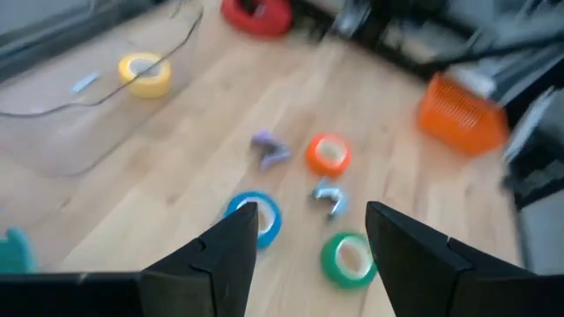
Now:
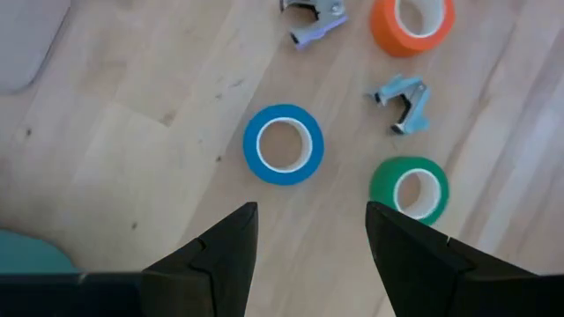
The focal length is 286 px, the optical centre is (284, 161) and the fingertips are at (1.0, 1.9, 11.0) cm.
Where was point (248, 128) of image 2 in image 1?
[229, 205]
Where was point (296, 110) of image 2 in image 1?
[262, 195]
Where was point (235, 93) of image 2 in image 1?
[220, 190]
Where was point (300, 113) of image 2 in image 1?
[264, 196]
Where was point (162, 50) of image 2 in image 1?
[176, 162]
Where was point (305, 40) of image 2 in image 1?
[266, 162]
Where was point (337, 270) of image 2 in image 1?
out of view
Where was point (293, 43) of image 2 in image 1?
[258, 165]
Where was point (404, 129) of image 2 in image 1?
[334, 213]
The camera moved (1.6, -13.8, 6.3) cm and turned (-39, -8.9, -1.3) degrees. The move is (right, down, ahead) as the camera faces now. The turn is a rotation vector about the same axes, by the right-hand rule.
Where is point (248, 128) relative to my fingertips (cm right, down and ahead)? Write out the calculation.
In image 1: (229, 205)
Lens distortion: small
Corrected for the turn = (229, 205) rotated by (39, 8.9, 1.3) degrees = (273, -6)
Parallax in y = -6 - 128 = -134 px
Pixels from centre = -6 - 161 = -167 px
Depth = (focal length · move down - pixels from centre · move ahead) / parallax = (286 · (-13.8) - (-167) · 6.3) / (-134) = (-3946.8 - (-1052.1)) / (-134) = -2894.7 / (-134) = 21.6 cm
Right of the camera = (x - centre x) · depth / focal length = (248 - 284) · 21.6 / 286 = -2.7 cm
Down from the camera = (y - centre y) · depth / focal length = (128 - 161) · 21.6 / 286 = -2.5 cm
From the fingertips = (right, down, depth) - fingertips = (-2.7, -2.5, 21.6) - (1.0, 1.9, 11.0) = (-3.7, -4.4, 10.6) cm
Between the fingers? no
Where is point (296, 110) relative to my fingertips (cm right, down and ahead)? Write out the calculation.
In image 1: (262, 195)
Lens distortion: small
Corrected for the turn = (262, 195) rotated by (39, 8.9, 1.3) degrees = (310, -20)
Parallax in y = -20 - 110 = -130 px
Pixels from centre = -20 - 161 = -181 px
Depth = (focal length · move down - pixels from centre · move ahead) / parallax = (286 · (-13.8) - (-181) · 6.3) / (-130) = (-3946.8 - (-1140.3)) / (-130) = -2806.5 / (-130) = 21.6 cm
Right of the camera = (x - centre x) · depth / focal length = (296 - 284) · 21.6 / 286 = 0.9 cm
Down from the camera = (y - centre y) · depth / focal length = (110 - 161) · 21.6 / 286 = -3.9 cm
From the fingertips = (right, down, depth) - fingertips = (0.9, -3.9, 21.6) - (1.0, 1.9, 11.0) = (-0.1, -5.8, 10.6) cm
Between the fingers? no
